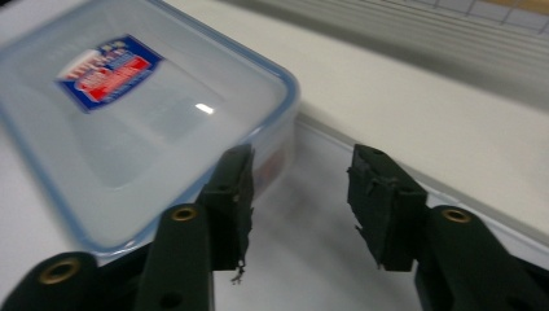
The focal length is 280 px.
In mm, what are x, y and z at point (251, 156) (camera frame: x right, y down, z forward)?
(-8, 0, 100)

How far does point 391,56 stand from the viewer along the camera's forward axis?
0.704 feet

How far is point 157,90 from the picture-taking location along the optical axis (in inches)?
5.78

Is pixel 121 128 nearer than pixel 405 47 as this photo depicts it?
Yes

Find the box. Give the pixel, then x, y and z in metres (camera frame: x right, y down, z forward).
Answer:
(130, 110), at (-0.073, -0.022, 0.142)

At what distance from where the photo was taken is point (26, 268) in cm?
17.9

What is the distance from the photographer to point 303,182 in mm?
185

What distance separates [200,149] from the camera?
0.423ft

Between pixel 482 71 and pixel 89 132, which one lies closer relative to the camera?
pixel 89 132

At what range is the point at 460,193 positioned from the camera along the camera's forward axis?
0.16 m

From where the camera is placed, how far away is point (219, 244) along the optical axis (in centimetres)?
7.8

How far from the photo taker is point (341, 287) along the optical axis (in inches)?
5.96

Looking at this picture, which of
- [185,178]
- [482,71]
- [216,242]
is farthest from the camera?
[482,71]

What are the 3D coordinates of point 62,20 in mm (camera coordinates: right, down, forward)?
(-151, -97, 200)

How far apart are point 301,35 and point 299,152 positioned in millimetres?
110

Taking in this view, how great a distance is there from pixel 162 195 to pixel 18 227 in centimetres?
15.4

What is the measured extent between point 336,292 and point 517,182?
0.12 metres

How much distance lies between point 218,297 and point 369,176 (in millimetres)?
117
